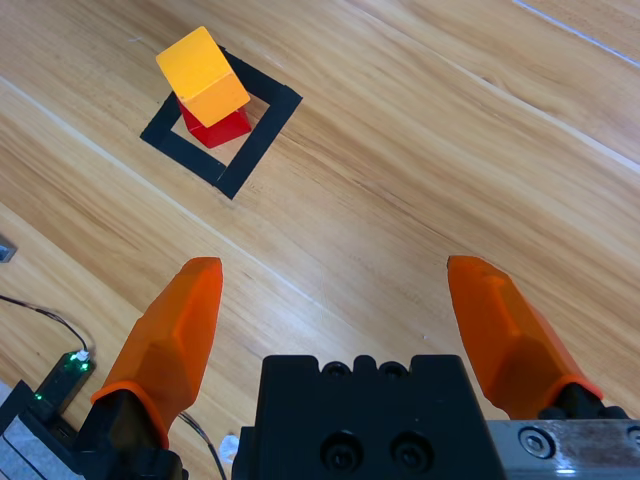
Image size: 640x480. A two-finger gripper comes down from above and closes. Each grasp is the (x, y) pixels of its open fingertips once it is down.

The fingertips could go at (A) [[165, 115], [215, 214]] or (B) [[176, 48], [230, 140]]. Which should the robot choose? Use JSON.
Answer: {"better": "B", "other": "misses"}

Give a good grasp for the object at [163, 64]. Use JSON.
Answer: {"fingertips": [[164, 112], [254, 54]]}

